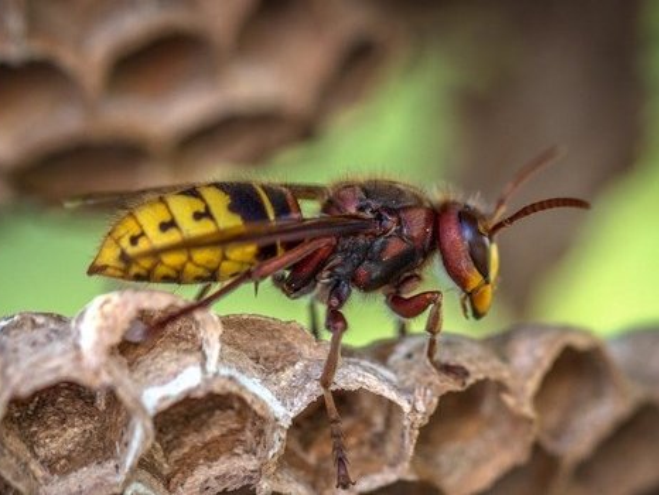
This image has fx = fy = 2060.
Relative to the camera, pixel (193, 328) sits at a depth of 12.1 cm.
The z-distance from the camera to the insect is 13.7 cm.
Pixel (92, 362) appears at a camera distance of 11.5 cm.
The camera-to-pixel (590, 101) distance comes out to 19.0 cm.
